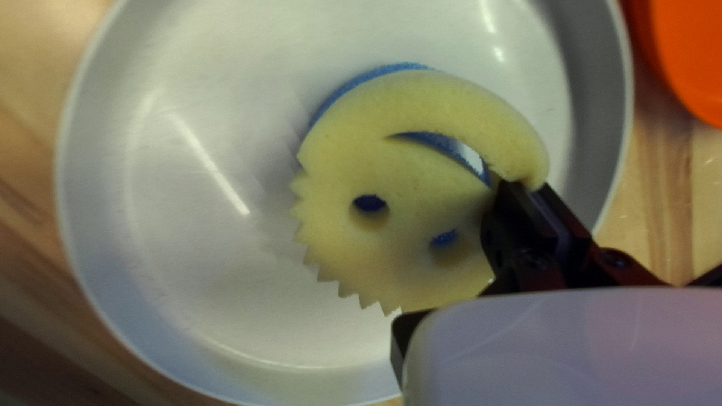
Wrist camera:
Question: Is the sponge too wide to be grasped by fingers that can open only to 33 mm?
Answer: yes

Question: From the viewpoint of the camera, is the plate at [188, 301] to the right or left of the sponge?
Answer: left

Question: vertically in the picture, does the plate at [188, 301] go down or up to reach the sponge?
Answer: up

